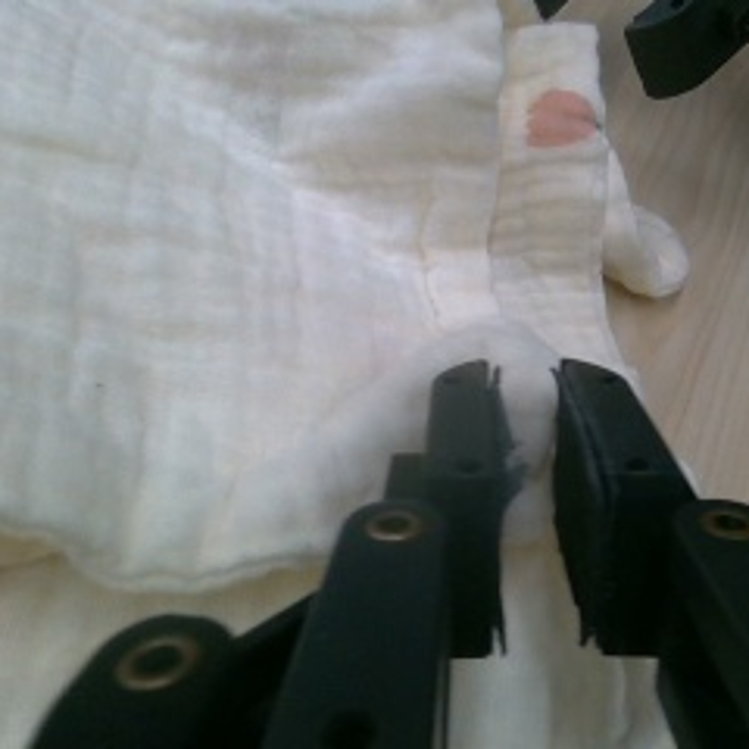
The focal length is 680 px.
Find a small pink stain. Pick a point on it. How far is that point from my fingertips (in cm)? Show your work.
Where the fingertips would meet: pixel (516, 419), depth ≈ 11.4 cm
Small pink stain: pixel (563, 117), depth ≈ 14.9 cm
Ahead = object depth - fingertip depth = 14.9 - 11.4 = 3.5 cm
Right of the fingertips ≈ 1.3 cm
Down from the fingertips ≈ -6.4 cm
Distance = sqrt(ahead^2 + right^2 + down^2) = sqrt(3.5^2 + 1.3^2 + (-6.4)^2) = 7.4 cm
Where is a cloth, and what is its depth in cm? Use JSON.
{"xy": [241, 210], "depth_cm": 11.9}
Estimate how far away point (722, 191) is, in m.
0.215
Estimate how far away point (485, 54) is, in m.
0.149
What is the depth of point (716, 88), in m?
0.252
